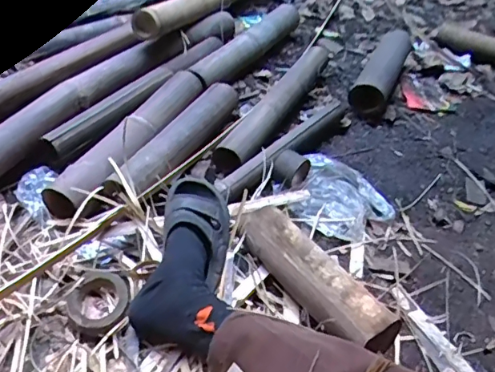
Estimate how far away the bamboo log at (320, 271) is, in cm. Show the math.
Opposite edges: (242, 215), (389, 348)
True size ≈ 30.2 cm
Apparent size = sqrt((389 - 242)^2 + (348 - 215)^2) = 198 px
Focal length ≈ 510 px
Distance from the camera = focal length * true size / apparent size = 510 * 30.2 / 198 = 77.8 cm
